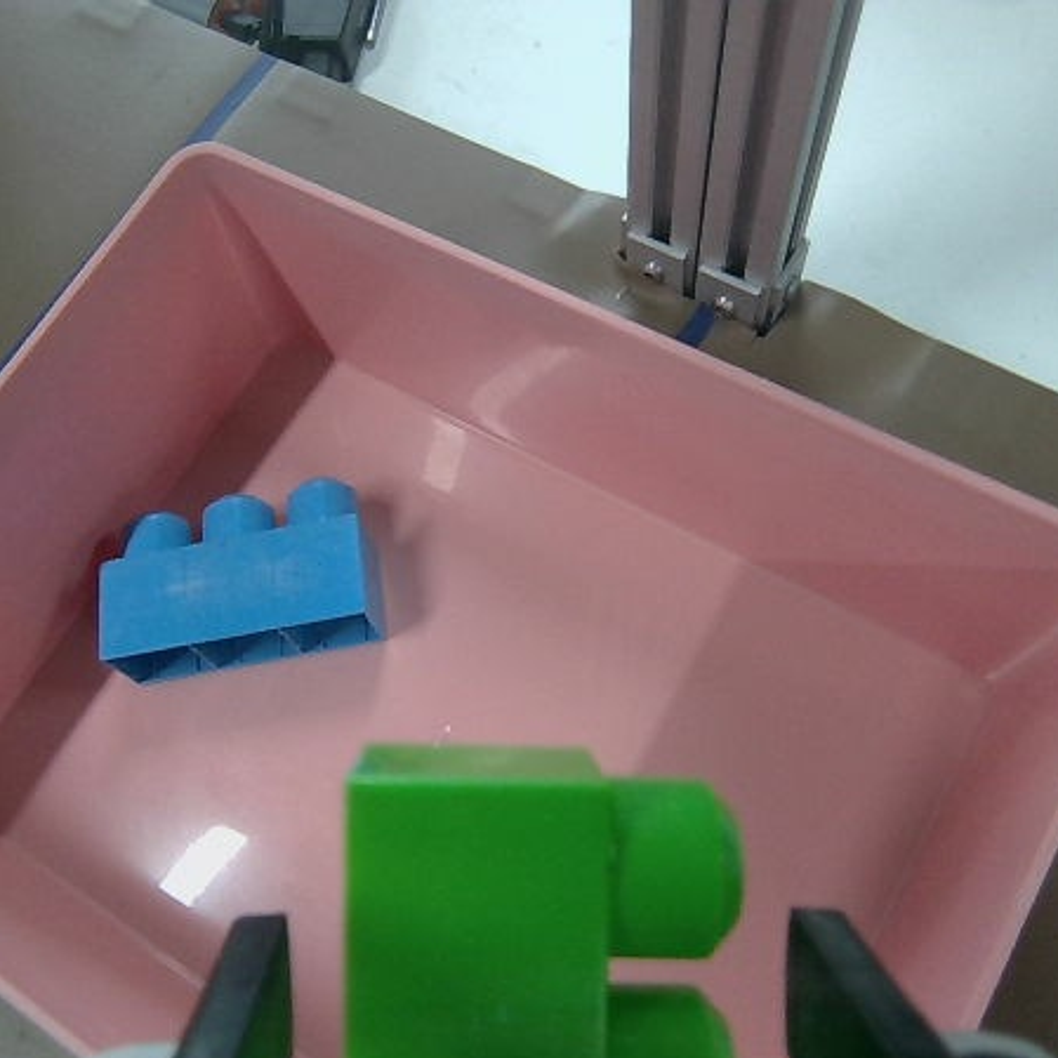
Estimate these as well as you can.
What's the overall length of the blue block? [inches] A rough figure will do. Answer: 4 in
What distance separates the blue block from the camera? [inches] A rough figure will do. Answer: 15 in
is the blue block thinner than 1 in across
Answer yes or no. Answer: no
